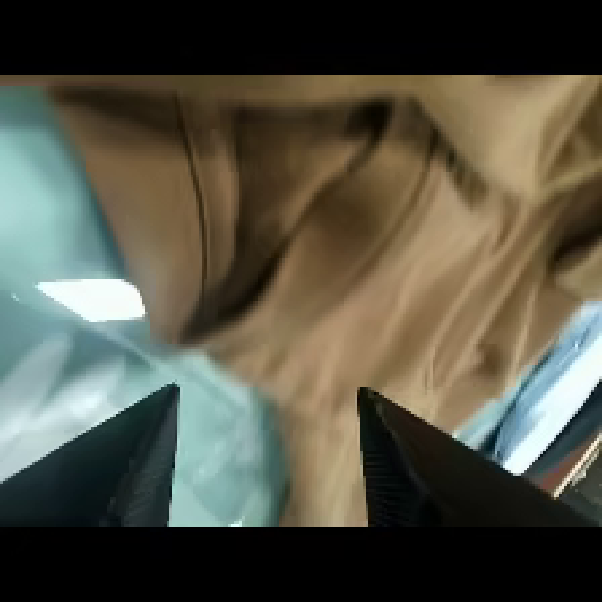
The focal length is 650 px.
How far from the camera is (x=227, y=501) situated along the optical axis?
0.868ft

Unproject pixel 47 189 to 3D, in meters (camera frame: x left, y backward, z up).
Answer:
(0.044, -0.122, 0.023)

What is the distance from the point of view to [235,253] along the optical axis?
0.540 ft

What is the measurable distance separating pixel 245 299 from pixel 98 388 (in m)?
0.04

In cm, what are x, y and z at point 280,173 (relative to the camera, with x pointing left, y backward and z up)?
(0.0, -15.8, 3.4)

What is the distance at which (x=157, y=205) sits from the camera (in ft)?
0.45

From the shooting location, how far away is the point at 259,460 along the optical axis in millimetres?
263

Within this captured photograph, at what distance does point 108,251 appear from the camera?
0.465 feet

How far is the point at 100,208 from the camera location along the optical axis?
0.13m

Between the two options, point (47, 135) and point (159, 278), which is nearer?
point (47, 135)

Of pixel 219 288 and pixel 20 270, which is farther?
pixel 219 288

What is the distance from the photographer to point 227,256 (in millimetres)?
163

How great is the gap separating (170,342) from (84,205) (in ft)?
0.16

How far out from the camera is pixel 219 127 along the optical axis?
0.456 ft

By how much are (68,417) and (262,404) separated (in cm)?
8.7

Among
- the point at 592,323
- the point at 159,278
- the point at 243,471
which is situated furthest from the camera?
the point at 592,323

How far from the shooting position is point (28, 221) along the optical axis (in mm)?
123

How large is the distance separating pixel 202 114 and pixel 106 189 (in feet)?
0.09

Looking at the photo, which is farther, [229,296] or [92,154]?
[229,296]

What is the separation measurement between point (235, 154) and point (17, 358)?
6.6 cm

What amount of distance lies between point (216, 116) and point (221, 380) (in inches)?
3.72

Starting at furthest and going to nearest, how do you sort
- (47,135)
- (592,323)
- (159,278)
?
1. (592,323)
2. (159,278)
3. (47,135)

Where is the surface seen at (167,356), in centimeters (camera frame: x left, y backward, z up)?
(3.1, -17.9, -1.2)
